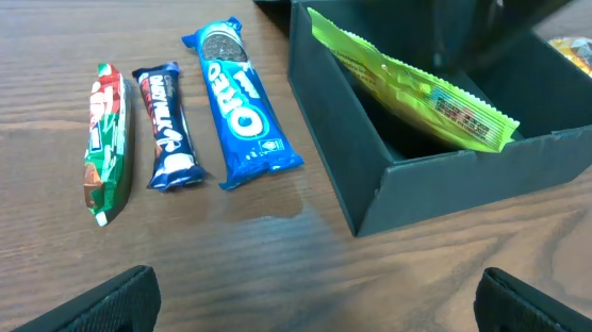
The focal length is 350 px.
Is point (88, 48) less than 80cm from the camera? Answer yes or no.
yes
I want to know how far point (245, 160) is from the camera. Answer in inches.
9in
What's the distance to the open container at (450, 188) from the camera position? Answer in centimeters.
22cm
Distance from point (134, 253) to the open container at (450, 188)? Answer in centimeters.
20cm
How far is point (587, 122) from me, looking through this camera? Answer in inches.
10in
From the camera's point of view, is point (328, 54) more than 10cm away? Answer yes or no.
yes
